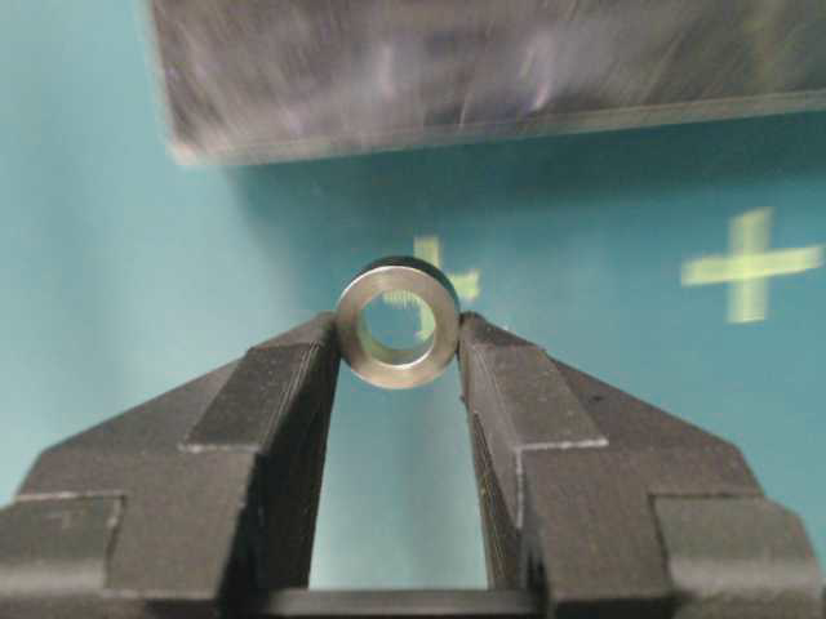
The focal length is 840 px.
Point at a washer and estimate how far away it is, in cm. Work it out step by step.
Location: (391, 368)
Opposite edges: (336, 323), (458, 323)
Apparent size = 458 - 336 = 122 px
Real size ~ 2.2 cm
Depth = focal length * real size / apparent size = 840 * 2.2 / 122 = 15.1 cm
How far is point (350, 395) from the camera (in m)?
0.215
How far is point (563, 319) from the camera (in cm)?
20.5
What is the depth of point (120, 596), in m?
0.079
